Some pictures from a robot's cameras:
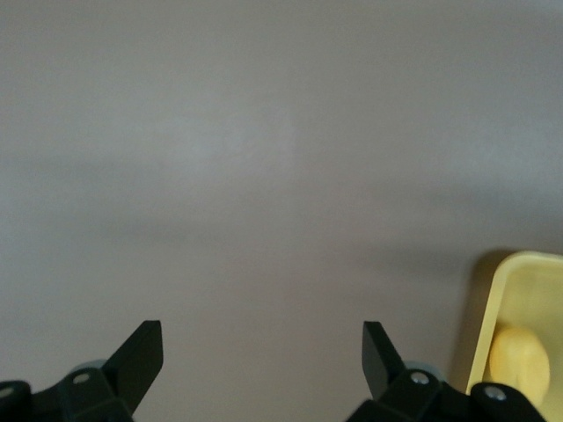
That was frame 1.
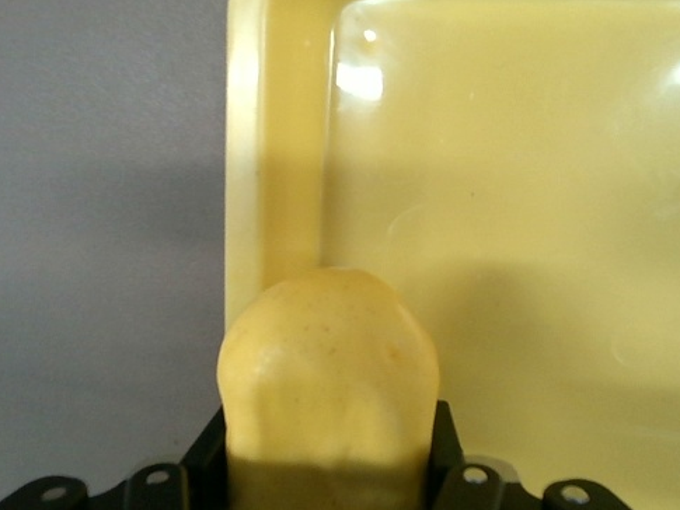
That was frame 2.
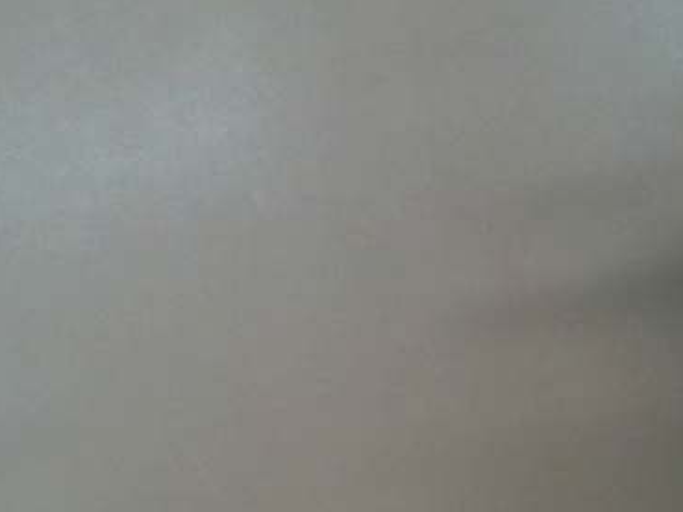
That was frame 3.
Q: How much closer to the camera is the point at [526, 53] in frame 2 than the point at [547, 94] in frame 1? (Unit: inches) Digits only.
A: 8.2
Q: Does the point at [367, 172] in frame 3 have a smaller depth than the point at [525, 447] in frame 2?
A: nope
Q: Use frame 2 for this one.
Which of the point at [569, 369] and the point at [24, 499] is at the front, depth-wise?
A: point at [24, 499]
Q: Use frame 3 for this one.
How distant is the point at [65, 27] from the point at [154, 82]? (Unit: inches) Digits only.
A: 3.1
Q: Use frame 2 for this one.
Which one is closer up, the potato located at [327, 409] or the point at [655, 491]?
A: potato located at [327, 409]
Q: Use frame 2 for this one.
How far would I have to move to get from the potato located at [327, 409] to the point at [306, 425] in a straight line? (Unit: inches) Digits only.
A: 0.2
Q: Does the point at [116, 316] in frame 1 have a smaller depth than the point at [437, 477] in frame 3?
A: yep
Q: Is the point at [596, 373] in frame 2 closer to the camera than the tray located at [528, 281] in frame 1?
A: yep
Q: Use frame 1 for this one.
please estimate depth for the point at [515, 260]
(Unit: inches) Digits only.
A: 15.5
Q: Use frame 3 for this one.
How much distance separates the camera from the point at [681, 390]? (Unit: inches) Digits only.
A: 23.2
